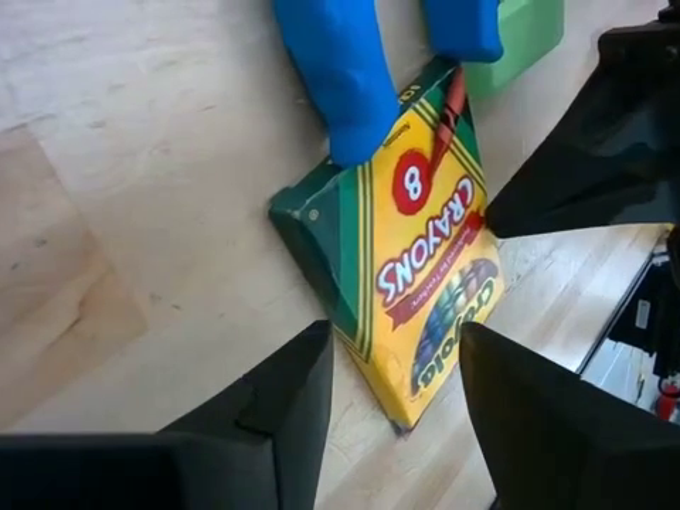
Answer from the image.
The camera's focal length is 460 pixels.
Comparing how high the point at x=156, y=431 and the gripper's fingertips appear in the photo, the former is lower.
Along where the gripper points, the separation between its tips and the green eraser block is 3 inches.
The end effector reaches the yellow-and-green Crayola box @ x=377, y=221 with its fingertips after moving 0 inches to the left, 1 inch up and 1 inch forward.
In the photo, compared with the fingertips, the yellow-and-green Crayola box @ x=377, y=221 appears higher.
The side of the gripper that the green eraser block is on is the right.
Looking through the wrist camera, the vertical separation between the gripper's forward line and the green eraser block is 3 inches up.
